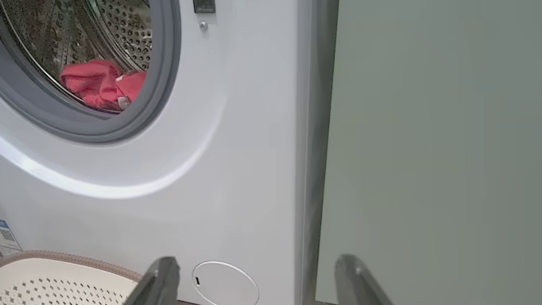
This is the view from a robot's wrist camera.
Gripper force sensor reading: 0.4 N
Which would the camera see as farther away: point (439, 169) or point (205, 189)? Use a full sentence.

Out of point (439, 169) and point (205, 189), the one further from the camera is point (205, 189).

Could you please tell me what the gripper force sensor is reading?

It reads 0.4 N.

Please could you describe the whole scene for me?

A white front-loading washing machine fills the left and middle of the view, with some reddish-pink fabric inside its metal drum. A whitish perforated basket sits at the bottom left, and a plain pale green surface is on the right. Two dark gripper fingers show at the bottom edge.

If I'm looking through this camera, how far away is the clothes near (104, 82)? Use a full sentence.

The camera sees the clothes near (104, 82) at a depth of 24.9 inches.

How far away from the viewer does point (68, 152) sit? Use a full sentence.

The estimated depth of point (68, 152) from the camera is 23.7 inches.

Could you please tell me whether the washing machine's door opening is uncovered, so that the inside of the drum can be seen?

Yes, the inside of the drum is visible through the opening.

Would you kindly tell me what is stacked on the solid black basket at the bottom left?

The basket is actually whitish with holes, and nothing is visibly stacked on it.

